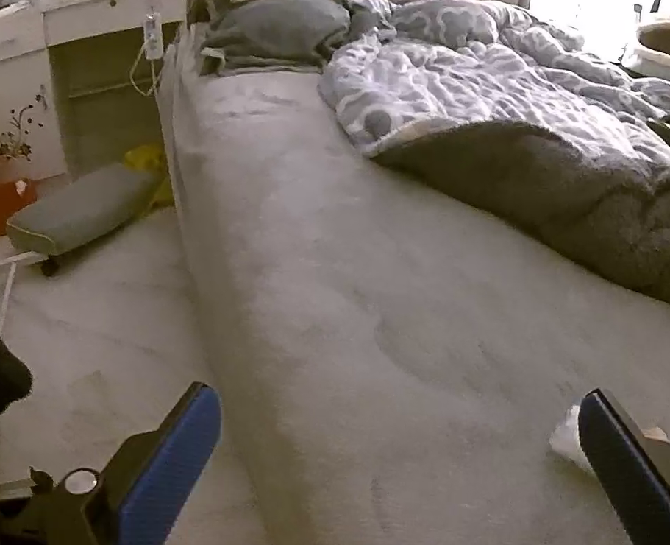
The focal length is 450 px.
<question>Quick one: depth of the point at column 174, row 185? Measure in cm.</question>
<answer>It's about 105.0 centimeters away.</answer>
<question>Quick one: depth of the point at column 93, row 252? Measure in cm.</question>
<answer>It's about 112.2 centimeters away.</answer>
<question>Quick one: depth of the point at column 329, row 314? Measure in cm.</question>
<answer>It's about 37.1 centimeters away.</answer>
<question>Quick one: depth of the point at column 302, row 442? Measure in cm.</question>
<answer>It's about 30.1 centimeters away.</answer>
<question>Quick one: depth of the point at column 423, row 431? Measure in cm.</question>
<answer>It's about 27.9 centimeters away.</answer>
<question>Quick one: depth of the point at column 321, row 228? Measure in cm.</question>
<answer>It's about 46.4 centimeters away.</answer>
